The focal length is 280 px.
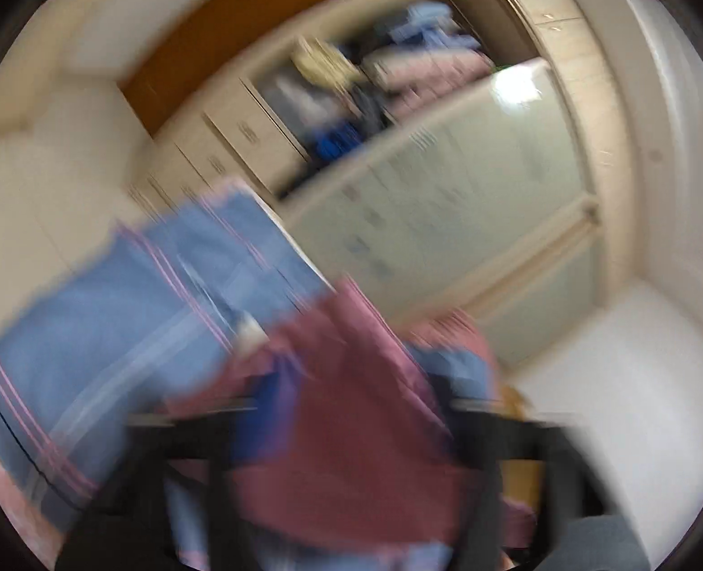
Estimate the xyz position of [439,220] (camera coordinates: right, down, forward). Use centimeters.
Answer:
(35.6, -26.3, 106.6)

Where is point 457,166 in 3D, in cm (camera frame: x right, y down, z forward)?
(41.0, -46.0, 95.6)

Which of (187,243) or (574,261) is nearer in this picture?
(187,243)

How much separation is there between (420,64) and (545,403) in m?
2.00

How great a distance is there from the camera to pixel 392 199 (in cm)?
101.1

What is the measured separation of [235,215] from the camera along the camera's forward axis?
0.71 metres

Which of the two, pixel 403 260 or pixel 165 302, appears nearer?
pixel 165 302

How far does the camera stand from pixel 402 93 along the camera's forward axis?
36.51 inches

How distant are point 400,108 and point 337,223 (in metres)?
0.54

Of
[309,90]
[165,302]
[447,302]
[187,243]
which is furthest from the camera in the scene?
[447,302]

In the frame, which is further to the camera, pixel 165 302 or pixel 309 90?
pixel 309 90

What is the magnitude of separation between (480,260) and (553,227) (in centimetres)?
45.8

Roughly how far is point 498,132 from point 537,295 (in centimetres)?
91.1

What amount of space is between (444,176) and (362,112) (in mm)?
402

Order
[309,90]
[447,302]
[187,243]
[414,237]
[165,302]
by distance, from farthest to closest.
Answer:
[447,302] > [414,237] > [309,90] > [187,243] > [165,302]

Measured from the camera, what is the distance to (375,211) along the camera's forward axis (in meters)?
1.03

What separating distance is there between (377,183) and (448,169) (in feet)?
0.95

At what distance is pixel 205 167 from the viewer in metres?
0.94

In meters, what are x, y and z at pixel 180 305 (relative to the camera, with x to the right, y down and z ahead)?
(-0.275, 0.033, 0.385)

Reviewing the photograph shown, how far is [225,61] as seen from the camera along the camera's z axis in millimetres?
989

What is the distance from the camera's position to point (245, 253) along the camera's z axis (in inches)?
26.12

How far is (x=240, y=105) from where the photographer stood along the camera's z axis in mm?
835

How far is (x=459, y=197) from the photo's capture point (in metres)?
1.02
